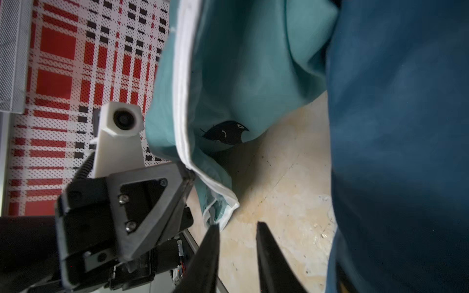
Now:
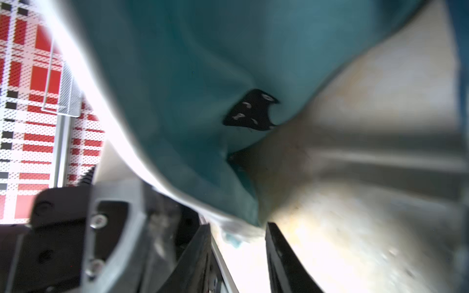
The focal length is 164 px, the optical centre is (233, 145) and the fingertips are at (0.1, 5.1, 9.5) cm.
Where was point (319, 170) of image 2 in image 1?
[276, 175]
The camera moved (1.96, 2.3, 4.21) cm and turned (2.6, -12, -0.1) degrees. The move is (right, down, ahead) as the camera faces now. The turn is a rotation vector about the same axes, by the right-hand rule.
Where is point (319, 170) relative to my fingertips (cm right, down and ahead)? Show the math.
Match in image 1: (276, 175)
Lens distortion: small, but non-square pixels can throw off triangulation
Depth by eye ≈ 14.3 cm
Right of the camera = (x - centre x) · depth / focal length = (319 - 233) · 14.3 / 164 = 7.5 cm
Down from the camera = (y - centre y) · depth / focal length = (170 - 145) · 14.3 / 164 = 2.2 cm
Offset = (right, down, depth) - fingertips = (7.5, 2.2, 14.3) - (0.1, 5.1, 9.5) = (7.4, -2.9, 4.8) cm
Is that point where the fingertips would close? no
